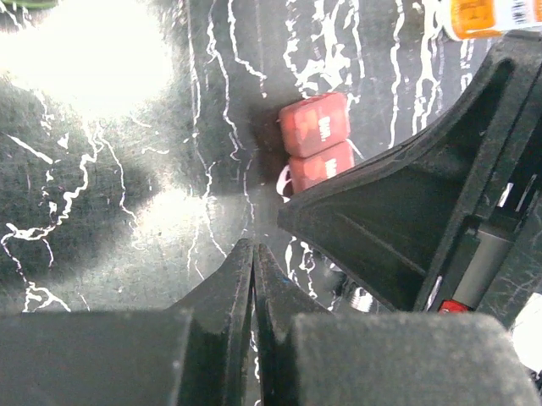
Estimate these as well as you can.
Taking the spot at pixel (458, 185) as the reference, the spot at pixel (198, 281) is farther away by 9cm.
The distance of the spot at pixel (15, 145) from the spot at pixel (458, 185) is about 17cm.
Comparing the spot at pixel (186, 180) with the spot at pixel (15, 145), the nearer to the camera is the spot at pixel (15, 145).
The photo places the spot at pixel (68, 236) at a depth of 16cm.
